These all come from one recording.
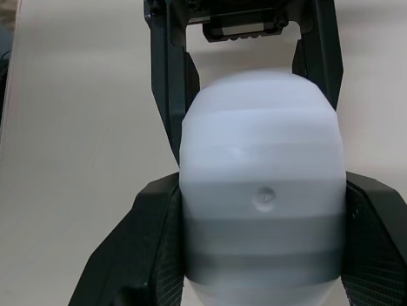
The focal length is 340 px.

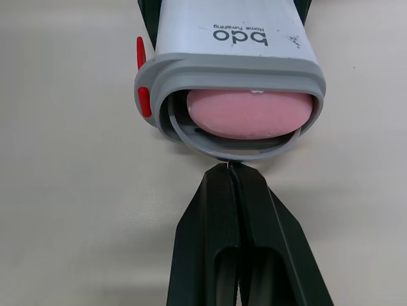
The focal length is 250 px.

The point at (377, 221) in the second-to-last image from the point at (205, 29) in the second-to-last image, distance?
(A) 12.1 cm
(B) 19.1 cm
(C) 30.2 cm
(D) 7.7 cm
A

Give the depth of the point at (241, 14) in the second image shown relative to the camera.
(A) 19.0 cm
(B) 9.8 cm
B

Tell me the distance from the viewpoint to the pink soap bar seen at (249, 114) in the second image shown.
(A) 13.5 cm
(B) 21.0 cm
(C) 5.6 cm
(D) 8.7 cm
D

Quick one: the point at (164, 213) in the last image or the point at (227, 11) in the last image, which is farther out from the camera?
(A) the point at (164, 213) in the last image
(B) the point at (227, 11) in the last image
A

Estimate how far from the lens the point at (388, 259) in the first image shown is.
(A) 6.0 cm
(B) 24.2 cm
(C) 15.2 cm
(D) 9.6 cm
A

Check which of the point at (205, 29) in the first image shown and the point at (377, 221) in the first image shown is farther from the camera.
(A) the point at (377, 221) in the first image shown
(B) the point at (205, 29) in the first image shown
B

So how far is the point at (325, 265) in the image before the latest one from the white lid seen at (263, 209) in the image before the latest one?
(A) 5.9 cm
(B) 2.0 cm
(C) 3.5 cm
B

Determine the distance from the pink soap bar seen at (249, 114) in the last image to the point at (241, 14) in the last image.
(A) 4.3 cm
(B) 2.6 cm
A

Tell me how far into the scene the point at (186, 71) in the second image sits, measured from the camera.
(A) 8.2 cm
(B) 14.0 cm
A

